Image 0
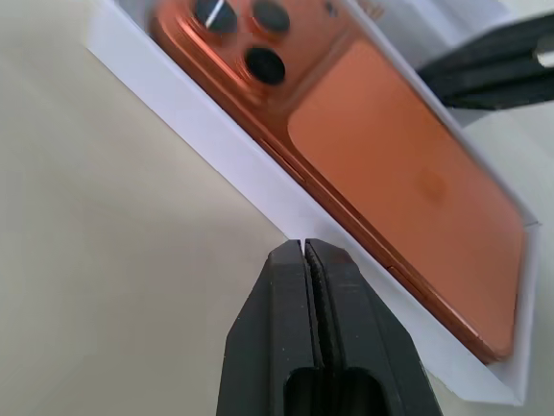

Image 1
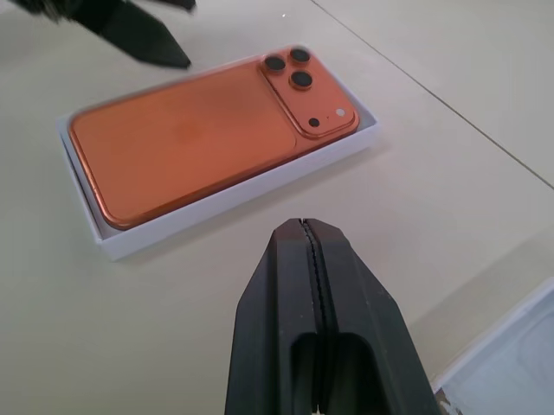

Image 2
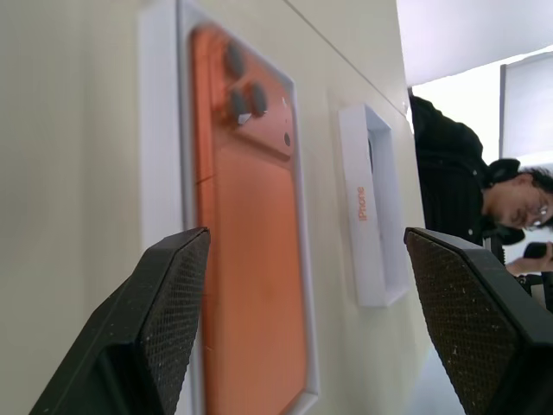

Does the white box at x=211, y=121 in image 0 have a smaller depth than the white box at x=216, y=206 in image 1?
yes

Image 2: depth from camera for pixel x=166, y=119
125 mm

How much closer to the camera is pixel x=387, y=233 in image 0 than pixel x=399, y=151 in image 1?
117 mm

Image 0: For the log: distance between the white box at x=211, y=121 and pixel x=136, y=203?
32 mm

